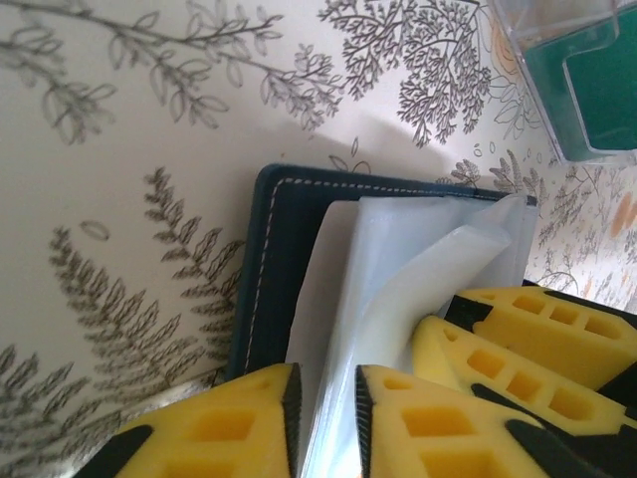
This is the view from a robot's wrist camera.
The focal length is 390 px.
Query: Depth of the spot at pixel (441, 112) from the viewer? Give it in inches.
Result: 4.9 inches
Query: Depth of the spot at pixel (612, 380) from the viewer? Give it in inches.
Result: 4.8 inches
Query: Depth of the white-stitched holder @ (274, 269) from the viewer? Give it in inches.
Result: 3.5 inches
Query: Depth of the teal card @ (587, 79) from the viewer? Give it in inches.
Result: 5.6 inches
Query: Depth of the pale inner leaf @ (320, 299) from the viewer? Give it in inches.
Result: 3.9 inches
Query: Depth of the spot at pixel (111, 321) from the viewer? Give it in inches.
Result: 3.1 inches
Query: Estimate the true distance between the spot at pixel (612, 380) and the white-stitched holder @ (274, 269). Give it in inches.
Result: 4.5 inches
Query: If you stretched a string from the teal card @ (587, 79) straight to the pale inner leaf @ (320, 299), how long would it be? Give it in inches.
Result: 5.1 inches
